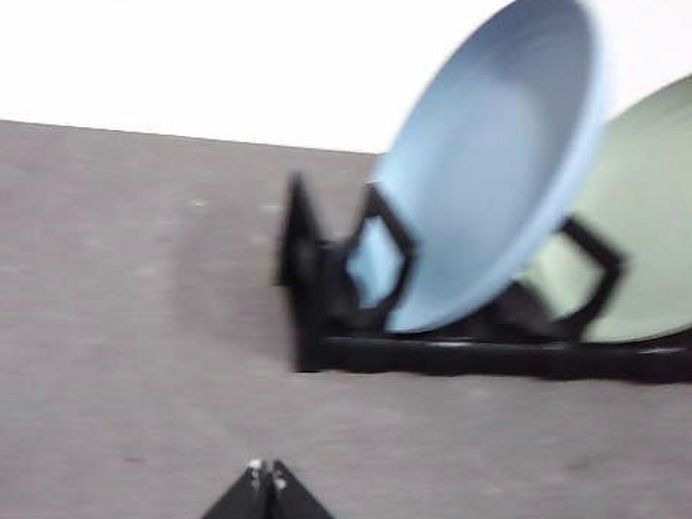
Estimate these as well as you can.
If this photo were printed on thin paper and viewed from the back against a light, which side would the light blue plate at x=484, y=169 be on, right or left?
Left.
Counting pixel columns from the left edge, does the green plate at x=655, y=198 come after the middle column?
Yes.
